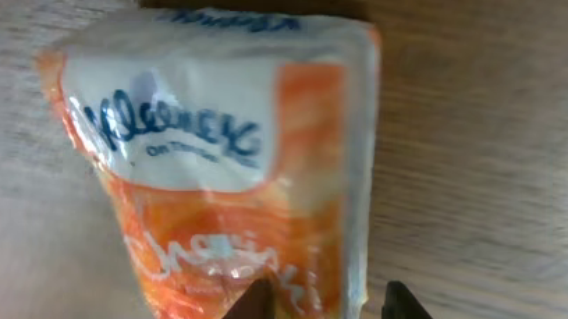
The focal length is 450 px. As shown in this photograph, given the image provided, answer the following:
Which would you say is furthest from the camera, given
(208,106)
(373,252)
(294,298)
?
(373,252)

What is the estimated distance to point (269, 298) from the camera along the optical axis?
0.09 m

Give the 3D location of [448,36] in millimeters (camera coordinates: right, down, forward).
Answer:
(30, -22, 78)

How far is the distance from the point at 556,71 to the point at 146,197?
0.248ft

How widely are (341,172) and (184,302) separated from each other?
4.7 cm

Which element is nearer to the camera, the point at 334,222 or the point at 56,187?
the point at 334,222

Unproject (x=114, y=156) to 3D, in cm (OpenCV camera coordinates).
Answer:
(-2.8, -0.1, 7.9)

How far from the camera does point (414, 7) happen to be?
3.01 inches

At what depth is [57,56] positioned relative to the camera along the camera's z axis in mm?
76

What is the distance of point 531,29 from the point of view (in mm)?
73

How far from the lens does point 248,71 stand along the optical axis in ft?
0.21

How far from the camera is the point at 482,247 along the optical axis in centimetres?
10.3

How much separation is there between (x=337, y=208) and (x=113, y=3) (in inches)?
2.50

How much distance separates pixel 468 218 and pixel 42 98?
0.11 meters

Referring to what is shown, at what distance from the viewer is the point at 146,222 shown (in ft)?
0.28

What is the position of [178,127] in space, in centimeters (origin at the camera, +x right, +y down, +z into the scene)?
(-1.6, -0.5, 7.1)

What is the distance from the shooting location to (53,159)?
0.13m

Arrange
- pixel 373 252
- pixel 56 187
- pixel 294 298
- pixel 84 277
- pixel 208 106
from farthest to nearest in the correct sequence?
pixel 84 277 → pixel 56 187 → pixel 373 252 → pixel 294 298 → pixel 208 106

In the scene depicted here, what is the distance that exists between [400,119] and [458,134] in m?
0.01

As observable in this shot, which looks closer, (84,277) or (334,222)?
(334,222)

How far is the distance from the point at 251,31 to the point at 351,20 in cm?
1.9

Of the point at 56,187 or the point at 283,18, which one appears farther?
the point at 56,187

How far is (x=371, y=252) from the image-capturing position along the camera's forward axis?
116mm
